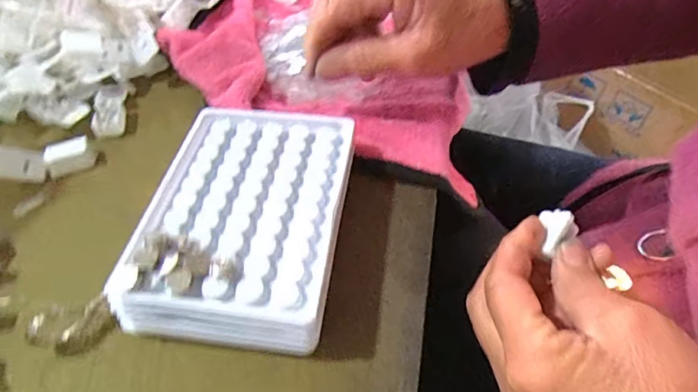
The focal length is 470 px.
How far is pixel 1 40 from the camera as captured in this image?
31.7 centimetres

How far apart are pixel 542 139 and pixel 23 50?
1.022 meters

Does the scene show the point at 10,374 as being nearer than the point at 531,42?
Yes

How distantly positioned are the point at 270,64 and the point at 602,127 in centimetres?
101.1

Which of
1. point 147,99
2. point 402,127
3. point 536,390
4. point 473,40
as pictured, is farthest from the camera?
point 147,99

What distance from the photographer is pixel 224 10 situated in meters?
0.393

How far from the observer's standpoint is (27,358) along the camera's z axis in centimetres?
21.8

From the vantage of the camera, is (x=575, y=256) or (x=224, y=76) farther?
(x=224, y=76)

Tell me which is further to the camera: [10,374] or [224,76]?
[224,76]

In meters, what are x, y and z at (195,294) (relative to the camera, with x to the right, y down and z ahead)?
(-0.067, 0.043, 0.204)

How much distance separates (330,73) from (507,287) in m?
0.164

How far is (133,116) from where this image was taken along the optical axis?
1.093ft

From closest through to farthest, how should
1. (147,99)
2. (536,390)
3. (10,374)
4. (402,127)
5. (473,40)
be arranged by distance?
(536,390) < (10,374) < (473,40) < (402,127) < (147,99)

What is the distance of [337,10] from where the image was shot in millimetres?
273

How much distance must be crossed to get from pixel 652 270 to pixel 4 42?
45.1 cm

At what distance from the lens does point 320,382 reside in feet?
0.686

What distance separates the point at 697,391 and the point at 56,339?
0.270 m

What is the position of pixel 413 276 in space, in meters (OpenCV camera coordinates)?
(0.034, 0.042, 0.245)

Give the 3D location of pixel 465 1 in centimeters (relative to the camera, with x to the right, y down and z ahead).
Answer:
(6.5, -10.7, 26.0)

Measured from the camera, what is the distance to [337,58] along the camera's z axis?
0.944 ft

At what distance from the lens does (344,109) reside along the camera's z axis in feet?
1.079

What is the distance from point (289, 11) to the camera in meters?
0.423

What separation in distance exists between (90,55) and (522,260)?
312mm
